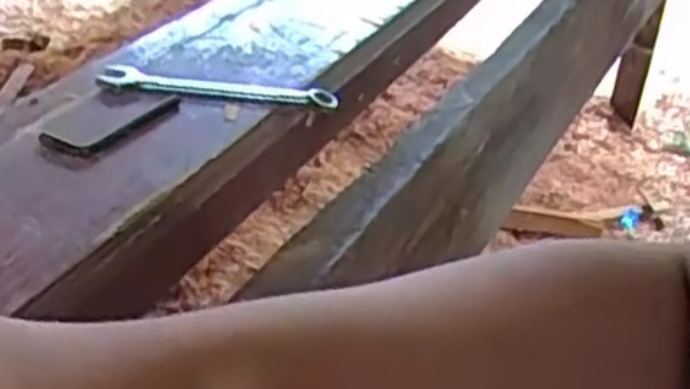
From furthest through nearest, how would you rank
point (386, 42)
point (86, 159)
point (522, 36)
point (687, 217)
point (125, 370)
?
point (687, 217)
point (522, 36)
point (386, 42)
point (86, 159)
point (125, 370)

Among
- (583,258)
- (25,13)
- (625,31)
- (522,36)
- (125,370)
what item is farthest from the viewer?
(25,13)

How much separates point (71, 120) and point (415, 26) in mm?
253

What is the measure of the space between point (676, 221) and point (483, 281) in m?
1.207

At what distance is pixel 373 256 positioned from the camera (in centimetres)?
53.7

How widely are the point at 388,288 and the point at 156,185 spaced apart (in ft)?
0.473

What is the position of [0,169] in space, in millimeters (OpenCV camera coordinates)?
(-156, -11, 429)

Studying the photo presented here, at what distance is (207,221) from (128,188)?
0.045m

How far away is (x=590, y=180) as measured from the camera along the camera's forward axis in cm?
150.0

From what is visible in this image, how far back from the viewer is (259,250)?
1186mm

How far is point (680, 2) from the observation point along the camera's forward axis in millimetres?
2026

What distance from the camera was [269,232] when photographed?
4.016 feet

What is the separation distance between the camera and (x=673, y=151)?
165.6cm

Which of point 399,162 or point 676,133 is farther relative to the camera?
point 676,133

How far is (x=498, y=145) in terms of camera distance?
0.733 metres

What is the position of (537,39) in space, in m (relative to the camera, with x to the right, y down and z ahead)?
(0.151, -0.121, 0.743)

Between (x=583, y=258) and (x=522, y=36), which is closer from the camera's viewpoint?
(x=583, y=258)

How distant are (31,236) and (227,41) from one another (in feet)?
0.745

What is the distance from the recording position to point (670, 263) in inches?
15.41

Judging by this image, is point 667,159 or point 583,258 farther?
point 667,159

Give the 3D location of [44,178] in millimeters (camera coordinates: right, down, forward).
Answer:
(-137, -7, 430)

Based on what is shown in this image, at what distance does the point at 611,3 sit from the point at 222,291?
524mm

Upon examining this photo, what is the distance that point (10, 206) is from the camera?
407 mm
